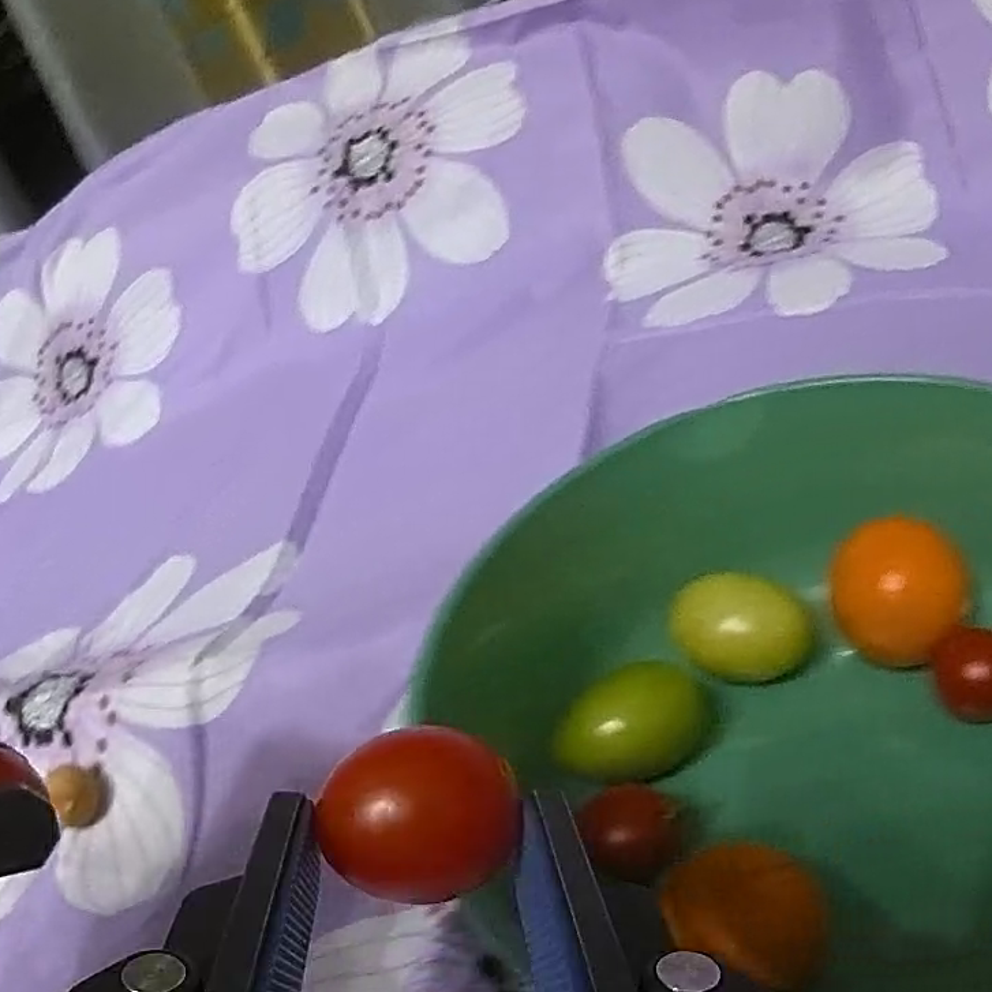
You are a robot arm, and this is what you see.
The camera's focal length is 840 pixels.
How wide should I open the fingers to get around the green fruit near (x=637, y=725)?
The estimated width of the green fruit near (x=637, y=725) is 4.5cm.
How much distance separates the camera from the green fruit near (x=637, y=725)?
The distance from the camera to the green fruit near (x=637, y=725) is 23.1cm.
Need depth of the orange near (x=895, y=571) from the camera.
From the viewpoint of this photo, the orange near (x=895, y=571) is 21.5cm away.
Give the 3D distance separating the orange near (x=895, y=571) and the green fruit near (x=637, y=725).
The 3D distance between the orange near (x=895, y=571) and the green fruit near (x=637, y=725) comes to 8.9cm.
